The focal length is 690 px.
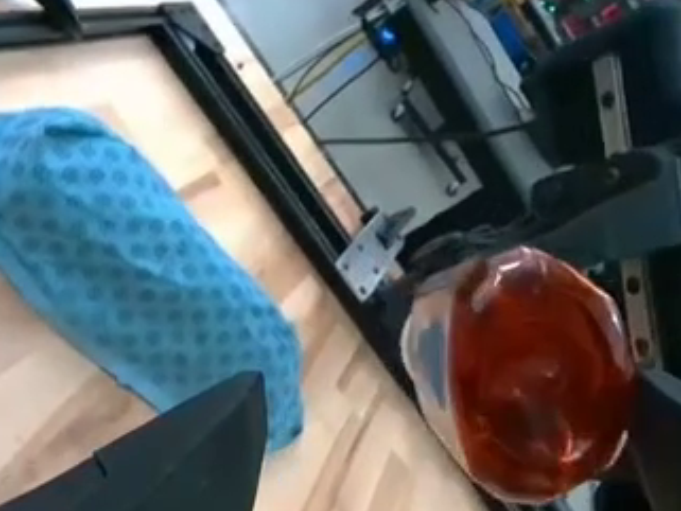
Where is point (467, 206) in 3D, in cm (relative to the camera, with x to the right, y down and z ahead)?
(20.2, -7.7, 107.7)

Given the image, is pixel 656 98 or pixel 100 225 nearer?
pixel 656 98

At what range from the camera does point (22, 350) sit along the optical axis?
399 millimetres

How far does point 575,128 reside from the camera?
0.24 m

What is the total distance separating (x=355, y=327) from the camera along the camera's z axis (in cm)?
70.6

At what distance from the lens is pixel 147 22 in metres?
0.66

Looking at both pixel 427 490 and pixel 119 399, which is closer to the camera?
pixel 119 399

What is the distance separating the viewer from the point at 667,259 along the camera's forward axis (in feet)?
0.68

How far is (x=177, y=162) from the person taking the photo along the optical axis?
60.7 centimetres

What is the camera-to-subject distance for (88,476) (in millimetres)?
71

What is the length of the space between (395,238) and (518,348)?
73.8 cm

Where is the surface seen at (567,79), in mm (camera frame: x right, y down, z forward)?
(79, -61, 236)

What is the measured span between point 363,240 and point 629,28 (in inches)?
22.47

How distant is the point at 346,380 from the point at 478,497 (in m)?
0.22

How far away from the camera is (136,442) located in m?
0.08

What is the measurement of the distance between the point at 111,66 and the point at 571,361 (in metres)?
0.57

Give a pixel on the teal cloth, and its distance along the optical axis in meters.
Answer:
[111,249], 0.411 meters

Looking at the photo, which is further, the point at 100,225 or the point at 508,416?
the point at 100,225
